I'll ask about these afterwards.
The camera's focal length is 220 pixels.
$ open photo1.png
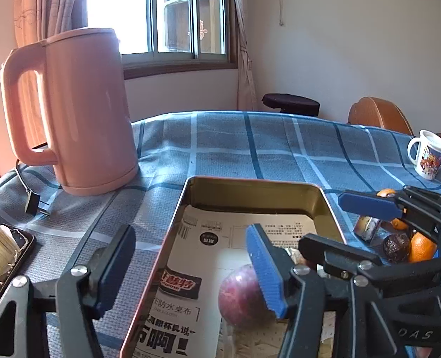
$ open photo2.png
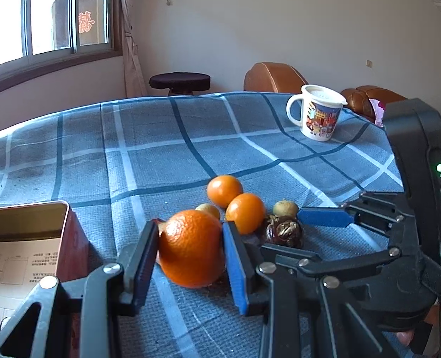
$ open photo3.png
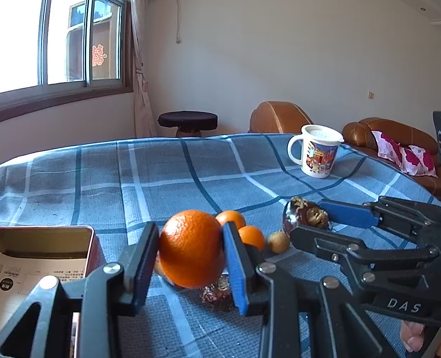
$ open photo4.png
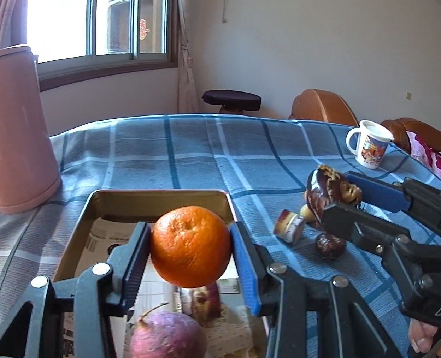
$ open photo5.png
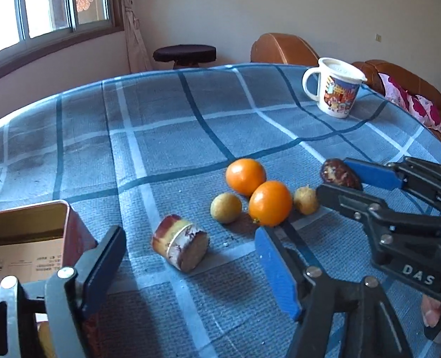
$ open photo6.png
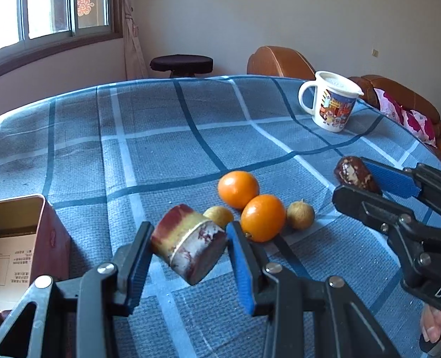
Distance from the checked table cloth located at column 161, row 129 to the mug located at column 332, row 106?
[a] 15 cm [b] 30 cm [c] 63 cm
b
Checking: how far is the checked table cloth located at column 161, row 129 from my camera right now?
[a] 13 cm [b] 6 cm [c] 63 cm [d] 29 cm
d
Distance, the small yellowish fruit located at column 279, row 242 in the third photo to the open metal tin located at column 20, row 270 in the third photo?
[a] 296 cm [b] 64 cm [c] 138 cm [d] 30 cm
d
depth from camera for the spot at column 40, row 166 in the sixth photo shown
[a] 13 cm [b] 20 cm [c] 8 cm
b
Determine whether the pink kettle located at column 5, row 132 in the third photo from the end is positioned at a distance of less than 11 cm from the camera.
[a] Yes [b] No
b
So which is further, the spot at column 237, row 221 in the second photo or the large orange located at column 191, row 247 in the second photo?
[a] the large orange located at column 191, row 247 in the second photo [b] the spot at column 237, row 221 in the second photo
b
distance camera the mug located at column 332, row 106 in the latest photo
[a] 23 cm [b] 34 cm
b
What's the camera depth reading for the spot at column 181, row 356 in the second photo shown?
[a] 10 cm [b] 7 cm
a
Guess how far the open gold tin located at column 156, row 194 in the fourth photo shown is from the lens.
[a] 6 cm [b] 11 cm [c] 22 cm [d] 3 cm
c
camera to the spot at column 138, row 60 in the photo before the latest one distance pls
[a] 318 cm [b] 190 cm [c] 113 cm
b
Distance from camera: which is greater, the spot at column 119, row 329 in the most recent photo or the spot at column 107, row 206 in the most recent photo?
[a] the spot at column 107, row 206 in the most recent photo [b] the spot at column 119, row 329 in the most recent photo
a
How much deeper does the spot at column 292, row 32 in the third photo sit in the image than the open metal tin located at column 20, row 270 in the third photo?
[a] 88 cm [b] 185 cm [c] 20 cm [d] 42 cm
b
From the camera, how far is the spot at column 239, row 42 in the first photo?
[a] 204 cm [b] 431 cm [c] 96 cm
a
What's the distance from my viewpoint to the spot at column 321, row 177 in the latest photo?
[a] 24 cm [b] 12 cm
a
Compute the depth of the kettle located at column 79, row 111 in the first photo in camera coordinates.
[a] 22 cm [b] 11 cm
a
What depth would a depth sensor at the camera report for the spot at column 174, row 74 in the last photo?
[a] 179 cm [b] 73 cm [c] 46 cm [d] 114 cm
a
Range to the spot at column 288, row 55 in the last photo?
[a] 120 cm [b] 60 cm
a
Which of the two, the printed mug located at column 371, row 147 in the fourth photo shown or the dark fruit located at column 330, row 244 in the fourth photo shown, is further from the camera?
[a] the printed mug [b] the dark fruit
a
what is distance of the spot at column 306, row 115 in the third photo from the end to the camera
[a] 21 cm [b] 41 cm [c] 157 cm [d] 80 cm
c
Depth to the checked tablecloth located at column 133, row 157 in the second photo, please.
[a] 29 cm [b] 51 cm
a
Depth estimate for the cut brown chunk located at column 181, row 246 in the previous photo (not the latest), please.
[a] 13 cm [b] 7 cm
a
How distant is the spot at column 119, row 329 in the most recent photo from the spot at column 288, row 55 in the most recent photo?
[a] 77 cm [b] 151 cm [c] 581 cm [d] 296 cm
b
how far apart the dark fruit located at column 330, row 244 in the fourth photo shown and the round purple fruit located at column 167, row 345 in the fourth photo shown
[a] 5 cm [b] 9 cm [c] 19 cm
c
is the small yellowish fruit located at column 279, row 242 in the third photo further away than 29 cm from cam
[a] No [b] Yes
a
